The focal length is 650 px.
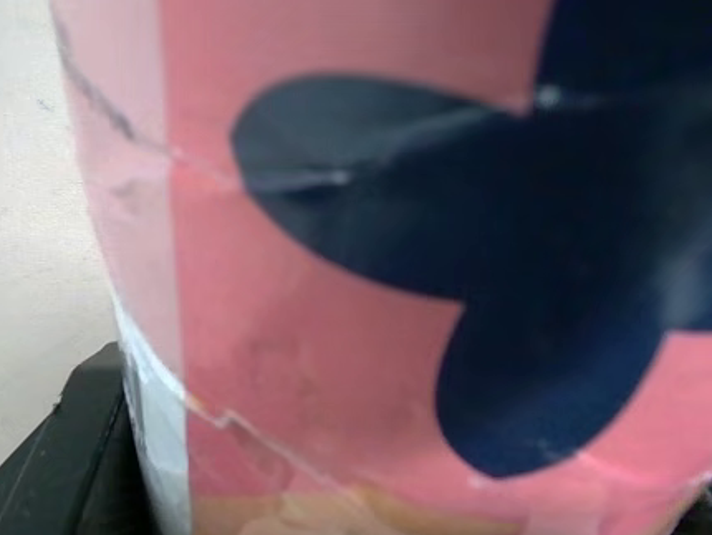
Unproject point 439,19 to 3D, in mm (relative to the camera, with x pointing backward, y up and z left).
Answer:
(-44, 16, -6)

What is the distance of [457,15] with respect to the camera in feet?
0.143

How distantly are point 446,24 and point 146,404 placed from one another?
41 mm

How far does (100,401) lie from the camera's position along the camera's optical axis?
6.8 centimetres

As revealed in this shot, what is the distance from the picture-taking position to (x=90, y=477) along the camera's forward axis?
6.0 centimetres

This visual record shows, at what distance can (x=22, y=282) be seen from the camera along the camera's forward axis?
0.114 meters

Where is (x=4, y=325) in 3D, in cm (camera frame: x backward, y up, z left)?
(-11.1, -1.0, 6.2)

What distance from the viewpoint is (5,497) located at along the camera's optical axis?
59 mm

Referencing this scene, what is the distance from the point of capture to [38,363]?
0.109m

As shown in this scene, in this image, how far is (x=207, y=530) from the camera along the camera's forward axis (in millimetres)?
61

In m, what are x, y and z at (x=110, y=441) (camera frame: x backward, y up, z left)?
(-0.064, -0.018, 0.025)

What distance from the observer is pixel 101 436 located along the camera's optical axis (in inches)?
2.51

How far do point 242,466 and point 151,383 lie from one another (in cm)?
1.1

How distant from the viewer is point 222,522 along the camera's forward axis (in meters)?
0.059
